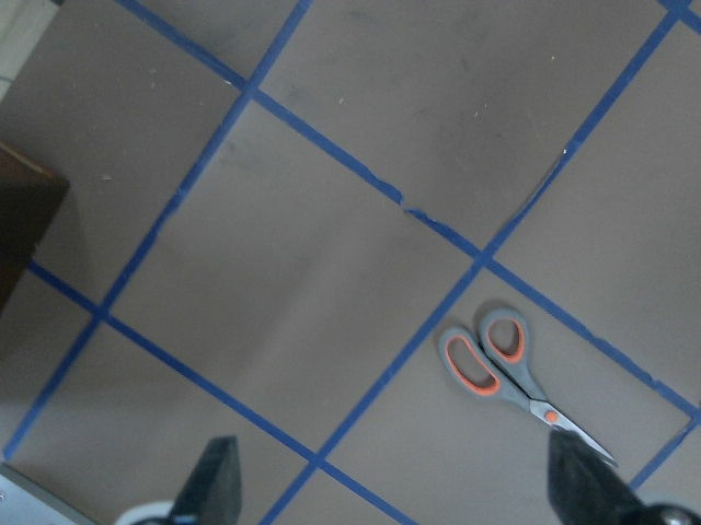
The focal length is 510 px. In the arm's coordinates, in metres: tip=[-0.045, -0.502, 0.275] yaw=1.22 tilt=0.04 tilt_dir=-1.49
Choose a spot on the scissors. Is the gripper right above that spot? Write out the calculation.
Scissors: pixel (512, 383)
Where the gripper would land: (380, 291)
Gap right in the image ≈ 0.112 m
Gap up in the image ≈ -0.082 m
Image right, in the arm's axes = (cos(yaw), sin(yaw)) = (cos(1.22), sin(1.22)) = (0.344, 0.939)
Image up, in the arm's axes = (-sin(yaw), cos(yaw)) = (-0.939, 0.344)
Move = gap right · image right + gap up · image up = 0.112 · (0.344, 0.939) + (-0.082) · (-0.939, 0.344) = (0.116, 0.077) m
Goal = tip + move = (-0.045, -0.502) + (0.116, 0.077) = (0.071, -0.425) m
Length of the move = √(0.116² + 0.077²) = 0.139 m
Lined up (within 0.02 m)? 0.139 ≥ 0.02, so no
